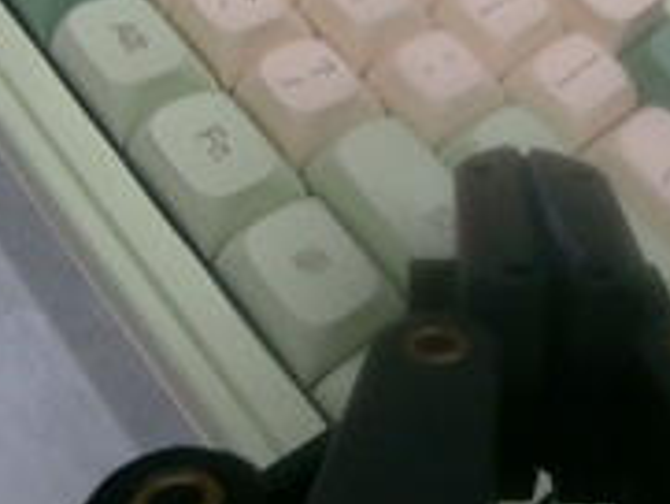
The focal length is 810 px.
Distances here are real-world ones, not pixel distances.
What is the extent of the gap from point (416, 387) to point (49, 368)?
3.21 inches

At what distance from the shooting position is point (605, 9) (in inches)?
5.25

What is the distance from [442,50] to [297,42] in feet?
0.076

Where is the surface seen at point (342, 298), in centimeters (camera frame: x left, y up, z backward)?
(-0.1, -0.6, -10.9)

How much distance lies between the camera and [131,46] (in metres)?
0.127

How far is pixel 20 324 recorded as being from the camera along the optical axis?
5.33 inches

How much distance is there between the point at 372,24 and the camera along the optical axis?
13.1cm

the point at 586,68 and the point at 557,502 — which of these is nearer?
the point at 557,502

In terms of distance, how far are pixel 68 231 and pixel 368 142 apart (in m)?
0.046

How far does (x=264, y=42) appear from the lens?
0.424 ft

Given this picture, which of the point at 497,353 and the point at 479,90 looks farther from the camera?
the point at 479,90

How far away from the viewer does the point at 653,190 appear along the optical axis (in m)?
0.120

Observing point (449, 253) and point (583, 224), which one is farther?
point (449, 253)

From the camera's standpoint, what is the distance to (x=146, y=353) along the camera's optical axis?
124 mm

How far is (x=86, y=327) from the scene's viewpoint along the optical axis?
13.6cm

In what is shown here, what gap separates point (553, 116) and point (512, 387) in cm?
6.3

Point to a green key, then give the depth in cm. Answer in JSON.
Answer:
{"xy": [390, 187], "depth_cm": 11.7}

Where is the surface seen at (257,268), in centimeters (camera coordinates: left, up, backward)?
(1.0, -0.2, -11.1)
